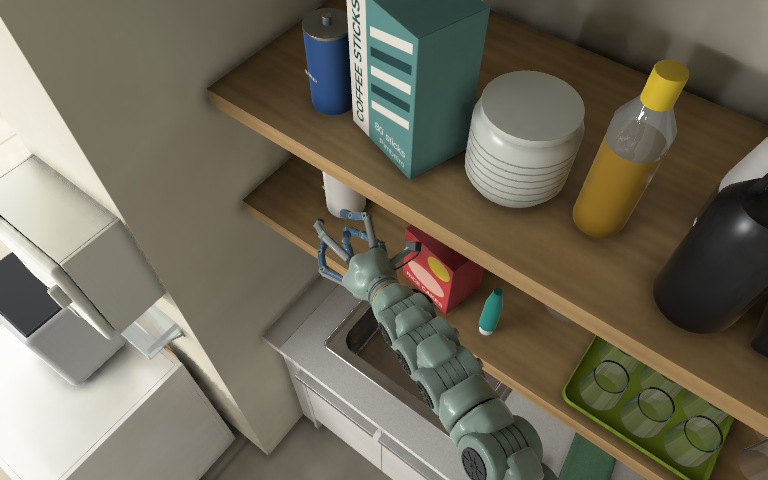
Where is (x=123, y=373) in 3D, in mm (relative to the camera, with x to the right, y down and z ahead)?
(-806, 413, 1799)

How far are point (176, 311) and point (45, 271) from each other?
40.5 cm

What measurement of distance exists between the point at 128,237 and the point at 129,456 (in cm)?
103.3

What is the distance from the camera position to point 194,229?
1.262 m

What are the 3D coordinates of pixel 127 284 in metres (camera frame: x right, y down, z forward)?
(-0.529, 0.092, 1.198)

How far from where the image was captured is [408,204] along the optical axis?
0.921 metres

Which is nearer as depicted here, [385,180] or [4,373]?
[385,180]

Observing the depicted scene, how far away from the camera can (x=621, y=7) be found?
1.053 m

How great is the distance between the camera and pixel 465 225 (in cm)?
89.7

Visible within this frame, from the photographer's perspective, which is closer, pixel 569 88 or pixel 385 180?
pixel 569 88

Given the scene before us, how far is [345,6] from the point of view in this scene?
1222mm

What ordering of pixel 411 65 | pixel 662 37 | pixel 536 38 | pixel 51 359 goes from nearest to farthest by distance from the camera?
1. pixel 411 65
2. pixel 662 37
3. pixel 536 38
4. pixel 51 359

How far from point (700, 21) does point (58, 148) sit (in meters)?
1.126

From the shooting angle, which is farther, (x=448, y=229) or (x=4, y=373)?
(x=4, y=373)

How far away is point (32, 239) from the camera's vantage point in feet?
3.490

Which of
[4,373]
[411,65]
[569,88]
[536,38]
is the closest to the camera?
[411,65]

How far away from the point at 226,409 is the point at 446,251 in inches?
58.95

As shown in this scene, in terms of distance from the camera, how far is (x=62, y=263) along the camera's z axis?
1.034 metres

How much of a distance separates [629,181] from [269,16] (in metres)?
0.736

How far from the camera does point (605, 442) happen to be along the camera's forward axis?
103.9 centimetres

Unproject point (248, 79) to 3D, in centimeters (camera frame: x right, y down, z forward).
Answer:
(-25.4, -30.1, 109.0)

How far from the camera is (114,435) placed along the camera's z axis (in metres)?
1.708

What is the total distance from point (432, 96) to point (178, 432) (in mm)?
1677
